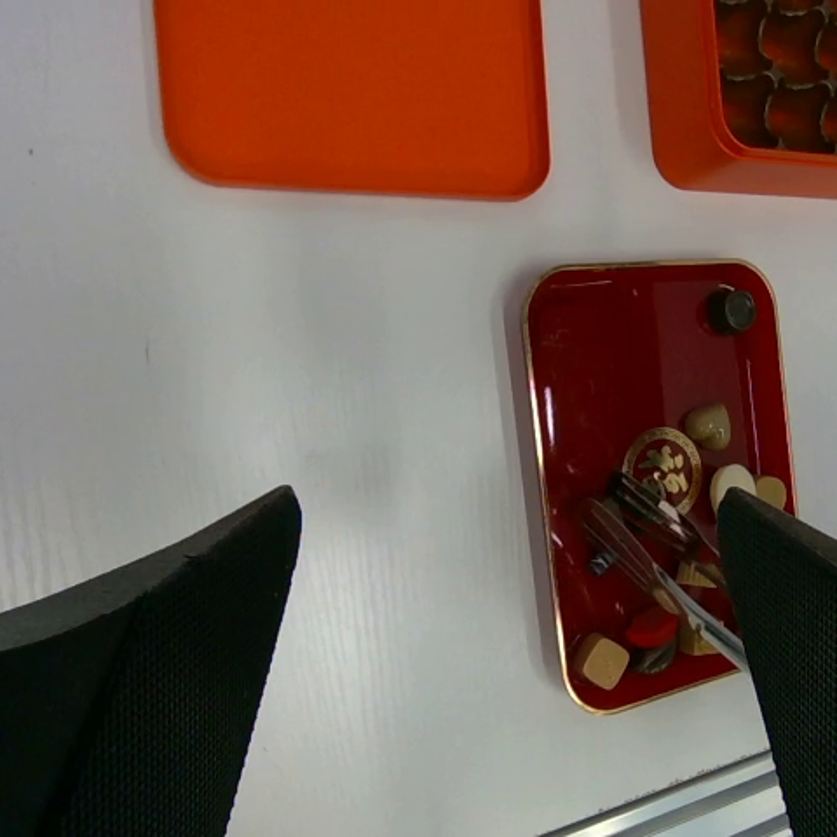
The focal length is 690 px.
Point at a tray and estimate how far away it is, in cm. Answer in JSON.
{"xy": [407, 96], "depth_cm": 34.1}
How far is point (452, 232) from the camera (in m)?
0.352
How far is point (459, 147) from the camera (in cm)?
35.1
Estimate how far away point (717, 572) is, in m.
0.394
